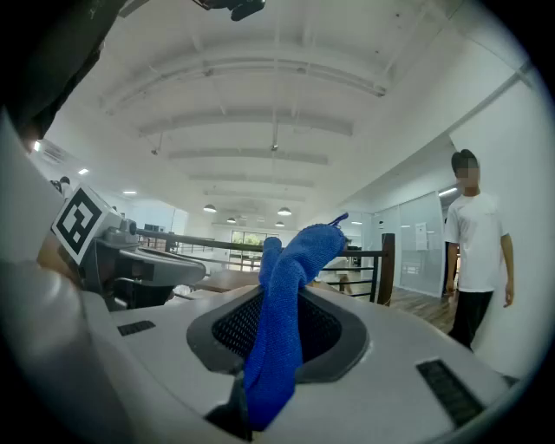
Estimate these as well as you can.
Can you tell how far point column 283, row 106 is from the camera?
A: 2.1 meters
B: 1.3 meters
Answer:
A
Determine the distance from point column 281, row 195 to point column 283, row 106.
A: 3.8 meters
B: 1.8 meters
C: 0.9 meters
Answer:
A
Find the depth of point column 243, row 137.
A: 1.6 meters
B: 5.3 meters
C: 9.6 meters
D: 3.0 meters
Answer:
D
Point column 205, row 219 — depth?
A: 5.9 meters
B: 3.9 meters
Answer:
A
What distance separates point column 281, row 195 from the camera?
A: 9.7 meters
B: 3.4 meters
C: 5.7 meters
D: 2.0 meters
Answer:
C
